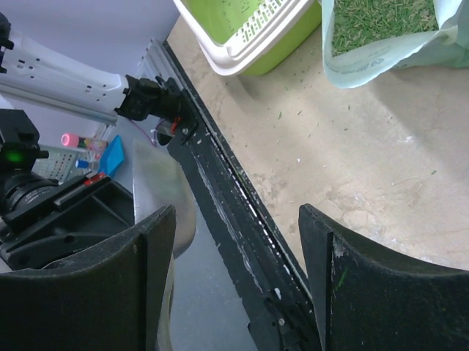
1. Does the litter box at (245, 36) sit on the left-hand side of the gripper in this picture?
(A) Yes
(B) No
(B)
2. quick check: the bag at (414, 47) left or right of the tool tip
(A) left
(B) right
(B)
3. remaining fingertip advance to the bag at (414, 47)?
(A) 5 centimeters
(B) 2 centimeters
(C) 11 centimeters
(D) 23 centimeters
(C)
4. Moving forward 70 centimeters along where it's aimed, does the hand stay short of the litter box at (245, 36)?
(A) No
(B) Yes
(A)
